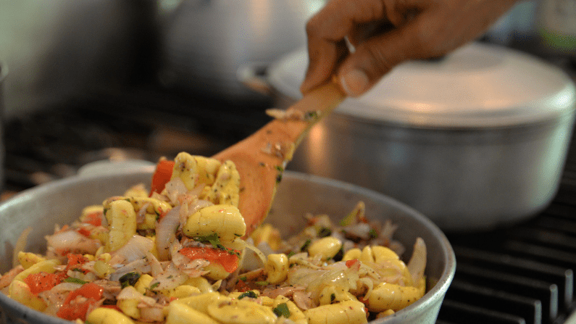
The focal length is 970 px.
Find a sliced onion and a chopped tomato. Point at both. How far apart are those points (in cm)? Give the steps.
Sliced onion: at (167, 231), depth ≈ 58.2 cm
Chopped tomato: at (213, 256), depth ≈ 56.4 cm
Offset in the image plane ≈ 3.1 cm
Depth offset = 58.2 − 56.4 = 1.8 cm
Straight-line distance = √(offset in the image plane² + depth offset²) = √(3.1² + 1.8²) = 3.6 cm
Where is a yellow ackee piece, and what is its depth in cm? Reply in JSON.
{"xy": [242, 314], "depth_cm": 50.6}
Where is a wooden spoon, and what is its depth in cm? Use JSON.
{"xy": [274, 150], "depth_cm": 65.2}
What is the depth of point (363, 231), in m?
0.646
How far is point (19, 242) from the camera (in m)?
0.632
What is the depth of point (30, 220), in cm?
64.2
